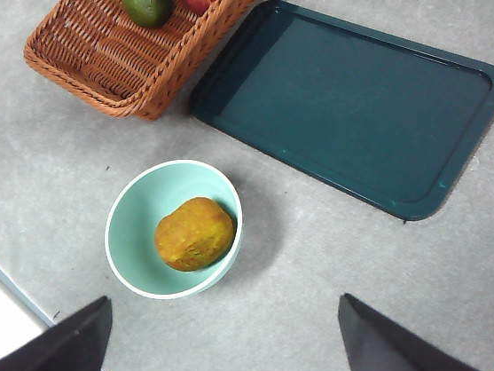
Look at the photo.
* **the dark tray near <382, 115> left/right of gripper:** Right.
* **the mint-teal bowl near <163, 186> side relative to gripper (left/right):** Left.
* **fingers to the wicker basket near <122, 67> forward along the tool axis:** 41 cm.
* **L/R offset from the jaws to the wicker basket near <122, 67>:** 12 cm left.
* **Gripper-view vertical move to the dark tray near <382, 115>:** Up.
